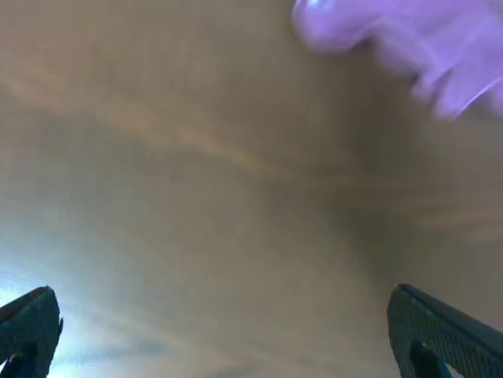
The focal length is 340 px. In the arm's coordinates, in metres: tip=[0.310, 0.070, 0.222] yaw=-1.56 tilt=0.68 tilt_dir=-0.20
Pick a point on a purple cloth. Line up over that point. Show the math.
Purple cloth: at (455, 41)
Going straight down, the gripper lands at: (176, 281)
Offset right in the picture ≈ 0.283 m
Offset up in the picture ≈ 0.249 m
Picture right, in the arm's axes = (cos(yaw), sin(yaw)) = (cos(-1.56), sin(-1.56)) = (0.011, -1.000)
Picture up, in the arm's axes = (-sin(yaw), cos(yaw)) = (1.000, 0.011)
Move = offset right * picture right + offset up * picture up = 0.283 * (0.011, -1.000) + 0.249 * (1.000, 0.011) = (0.252, -0.280) m
Target = tip + move = (0.310, 0.070) + (0.252, -0.280) = (0.562, -0.210) m
Distance to move = sqrt(0.252^2 + (-0.280)^2) = 0.377 m
Lined up before moving (within 0.02 m)? 0.377 >= 0.02, so no
